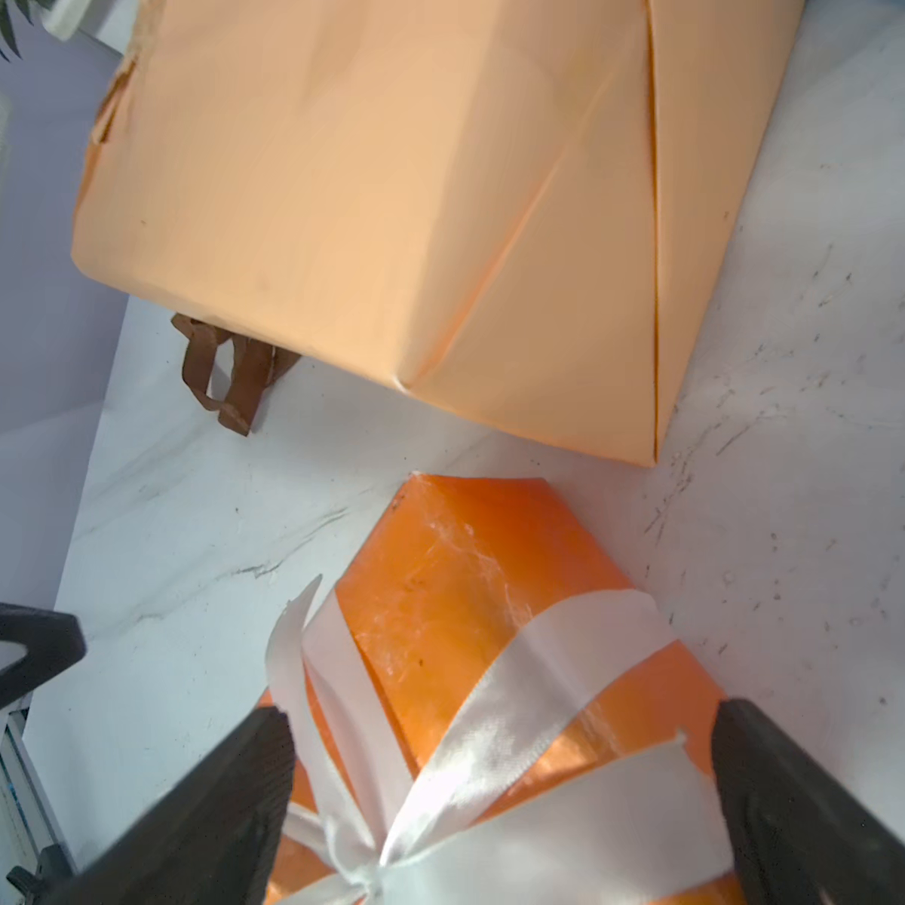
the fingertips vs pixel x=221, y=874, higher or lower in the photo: higher
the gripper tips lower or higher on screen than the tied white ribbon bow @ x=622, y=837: higher
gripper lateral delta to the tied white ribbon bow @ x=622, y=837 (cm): right by 2.4
